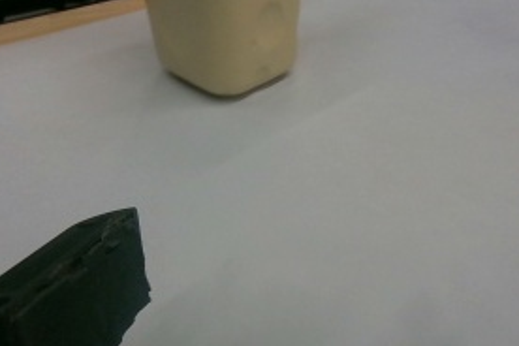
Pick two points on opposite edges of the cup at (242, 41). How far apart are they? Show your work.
Actual size ~ 9.7 cm
Opposite edges: (155, 41), (296, 41)
Apparent size = 296 - 155 = 141 px
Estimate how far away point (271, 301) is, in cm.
17.4
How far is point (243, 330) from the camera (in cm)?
16.4
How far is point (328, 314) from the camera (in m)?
0.172
